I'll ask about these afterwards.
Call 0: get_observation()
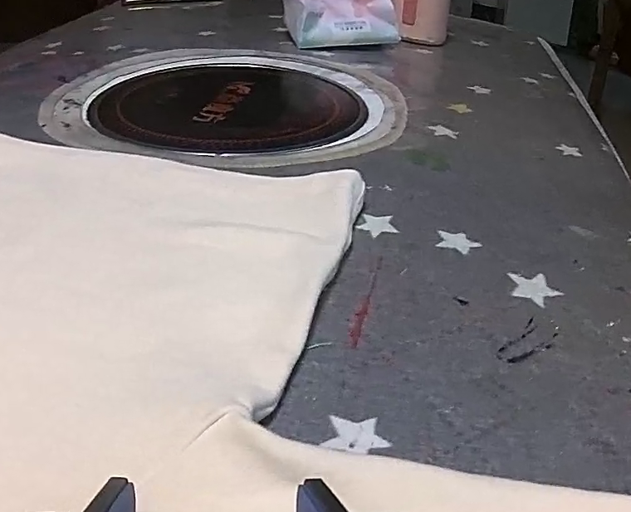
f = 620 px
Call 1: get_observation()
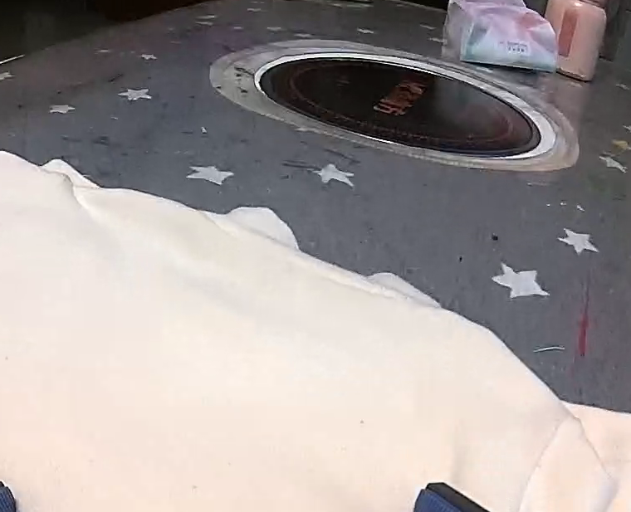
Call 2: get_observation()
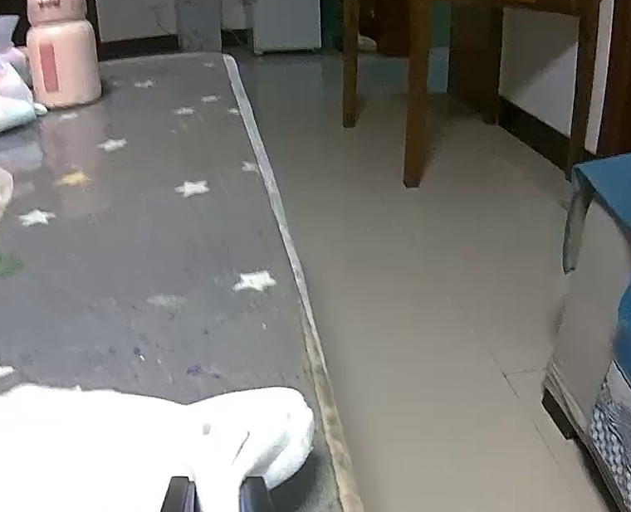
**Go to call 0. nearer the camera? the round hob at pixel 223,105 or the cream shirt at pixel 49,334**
The cream shirt, it seems.

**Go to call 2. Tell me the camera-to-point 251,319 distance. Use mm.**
293 mm or so.

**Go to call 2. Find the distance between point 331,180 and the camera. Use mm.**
Roughly 2213 mm.

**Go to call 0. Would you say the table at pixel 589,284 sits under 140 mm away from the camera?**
Nope.

